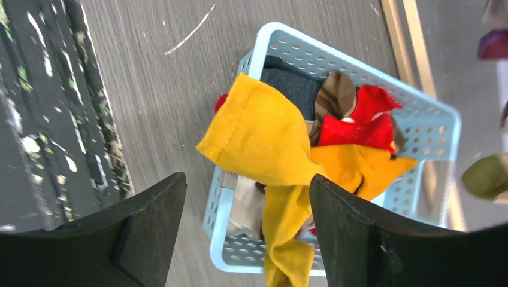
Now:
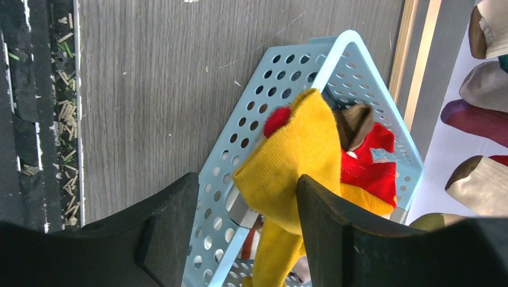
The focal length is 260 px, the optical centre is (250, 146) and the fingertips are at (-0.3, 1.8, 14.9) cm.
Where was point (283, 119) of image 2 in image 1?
[222, 100]
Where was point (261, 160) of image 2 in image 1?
[213, 132]
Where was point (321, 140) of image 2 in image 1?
[272, 108]
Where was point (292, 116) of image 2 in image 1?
[227, 96]
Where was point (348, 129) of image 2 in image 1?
[334, 98]
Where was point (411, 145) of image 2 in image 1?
[419, 94]
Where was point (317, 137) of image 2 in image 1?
[265, 107]
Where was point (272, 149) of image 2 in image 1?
[219, 122]
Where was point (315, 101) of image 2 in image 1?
[243, 80]
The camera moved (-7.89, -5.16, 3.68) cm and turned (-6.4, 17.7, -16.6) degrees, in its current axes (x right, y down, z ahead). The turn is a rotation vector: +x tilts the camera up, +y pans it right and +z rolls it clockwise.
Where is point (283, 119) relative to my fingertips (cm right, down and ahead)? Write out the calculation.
Same point in image 1: (222, 100)
Lens distortion: small
With the camera's turn undone = (222, 100) rotated by (6.4, -17.7, 16.6) degrees = (155, 45)
Disparity in x = 155 - 283 = -128 px
Pixels from centre = 155 - 250 = -95 px
Depth = (focal length * move right - pixels from centre * move ahead) / disparity = (260 * (-7.89) - (-95) * 3.68) / (-128) = (-2051.4 - (-349.6)) / (-128) = -1701.8 / (-128) = 13.3 cm
Right of the camera = (x - centre x) * depth / focal length = (283 - 250) * 13.3 / 260 = 1.7 cm
Down from the camera = (y - centre y) * depth / focal length = (119 - 146) * 13.3 / 260 = -1.4 cm
Offset = (right, down, depth) - fingertips = (1.7, -1.4, 13.3) - (-0.3, 1.8, 14.9) = (2.0, -3.2, -1.6) cm
Would the fingertips close on that exact spot? no
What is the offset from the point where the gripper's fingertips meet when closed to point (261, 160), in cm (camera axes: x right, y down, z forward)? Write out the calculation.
Same point in image 1: (213, 132)
Lens distortion: small
With the camera's turn undone = (213, 132) rotated by (6.4, -17.7, 16.6) degrees = (135, 76)
Disparity in x = 135 - 261 = -126 px
Pixels from centre = 135 - 250 = -115 px
Depth = (focal length * move right - pixels from centre * move ahead) / disparity = (260 * (-7.89) - (-115) * 3.68) / (-126) = (-2051.4 - (-423.2)) / (-126) = -1628.2 / (-126) = 12.9 cm
Right of the camera = (x - centre x) * depth / focal length = (261 - 250) * 12.9 / 260 = 0.5 cm
Down from the camera = (y - centre y) * depth / focal length = (160 - 146) * 12.9 / 260 = 0.7 cm
Offset = (right, down, depth) - fingertips = (0.5, 0.7, 12.9) - (-0.3, 1.8, 14.9) = (0.8, -1.1, -2.0) cm
Would the fingertips close on that exact spot? no
